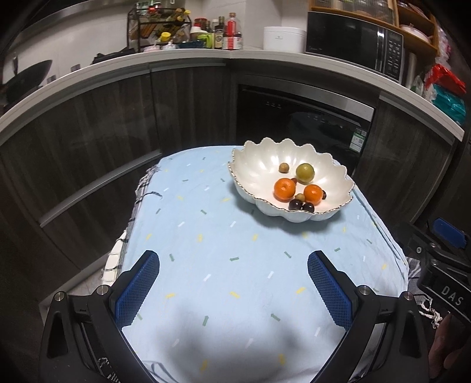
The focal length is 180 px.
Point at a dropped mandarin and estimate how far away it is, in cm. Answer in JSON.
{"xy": [285, 188], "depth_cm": 35.8}
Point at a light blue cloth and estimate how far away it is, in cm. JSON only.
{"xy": [232, 307], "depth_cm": 21.8}
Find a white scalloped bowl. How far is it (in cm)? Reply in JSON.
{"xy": [254, 165], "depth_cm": 45.0}
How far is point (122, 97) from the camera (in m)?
0.433
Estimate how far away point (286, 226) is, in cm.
33.2
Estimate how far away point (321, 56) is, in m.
0.531
